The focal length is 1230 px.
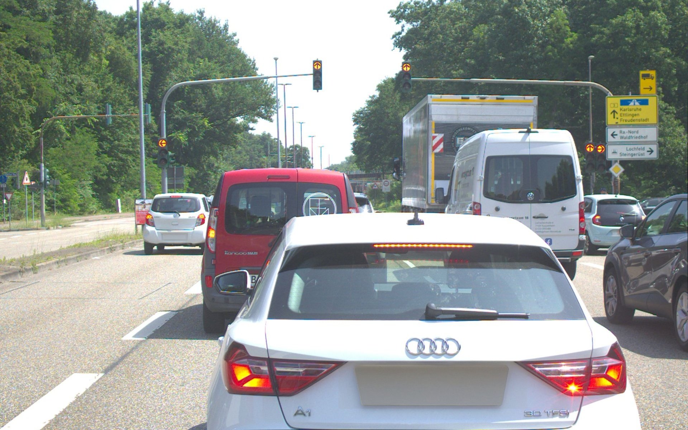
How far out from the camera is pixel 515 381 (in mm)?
4442

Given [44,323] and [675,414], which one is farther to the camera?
[44,323]

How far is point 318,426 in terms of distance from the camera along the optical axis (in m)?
4.45

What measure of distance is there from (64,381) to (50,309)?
6226mm

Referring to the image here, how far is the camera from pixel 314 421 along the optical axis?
448cm

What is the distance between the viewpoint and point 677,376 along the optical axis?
1047cm

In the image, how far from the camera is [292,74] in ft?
156

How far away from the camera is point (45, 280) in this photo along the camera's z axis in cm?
2082

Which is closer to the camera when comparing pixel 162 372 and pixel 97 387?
pixel 97 387

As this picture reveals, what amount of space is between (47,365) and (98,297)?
7054 millimetres

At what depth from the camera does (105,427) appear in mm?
7955

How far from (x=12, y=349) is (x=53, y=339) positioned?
81 cm

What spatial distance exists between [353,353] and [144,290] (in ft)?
48.8

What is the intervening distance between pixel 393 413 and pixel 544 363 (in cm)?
58

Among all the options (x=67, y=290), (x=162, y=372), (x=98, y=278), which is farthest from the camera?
(x=98, y=278)

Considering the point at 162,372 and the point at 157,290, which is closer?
the point at 162,372

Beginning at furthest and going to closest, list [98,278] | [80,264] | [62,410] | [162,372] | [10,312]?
[80,264] → [98,278] → [10,312] → [162,372] → [62,410]

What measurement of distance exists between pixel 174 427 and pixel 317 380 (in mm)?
3575

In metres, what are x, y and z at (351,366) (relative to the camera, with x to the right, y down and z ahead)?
(0.03, 0.56, 4.45)

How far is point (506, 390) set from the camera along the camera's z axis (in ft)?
15.0

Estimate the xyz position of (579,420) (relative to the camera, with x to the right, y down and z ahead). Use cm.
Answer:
(87, 76, 450)

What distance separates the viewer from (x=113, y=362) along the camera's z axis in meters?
11.0

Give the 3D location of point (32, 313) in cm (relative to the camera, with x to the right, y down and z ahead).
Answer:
(-386, 128, 1533)
